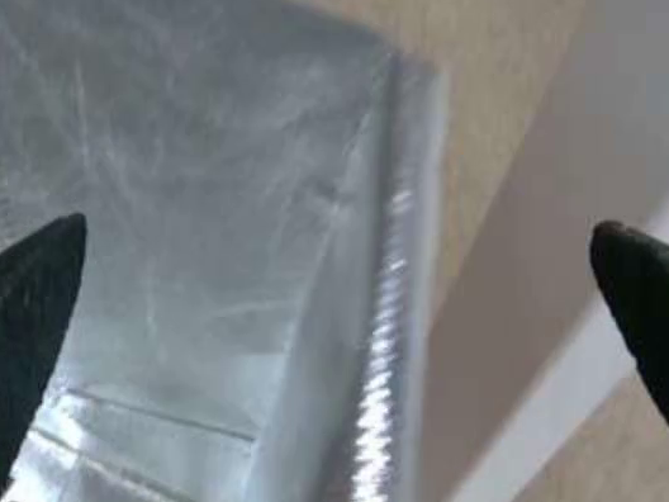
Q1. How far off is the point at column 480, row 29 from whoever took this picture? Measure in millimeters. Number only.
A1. 589

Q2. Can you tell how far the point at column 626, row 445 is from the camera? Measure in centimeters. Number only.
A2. 41.0

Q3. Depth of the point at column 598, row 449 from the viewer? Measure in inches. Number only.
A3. 15.9

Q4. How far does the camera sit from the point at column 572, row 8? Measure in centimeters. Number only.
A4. 64.2

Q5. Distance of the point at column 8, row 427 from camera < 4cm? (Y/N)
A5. N

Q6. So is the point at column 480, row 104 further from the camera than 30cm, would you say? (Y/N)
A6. Y

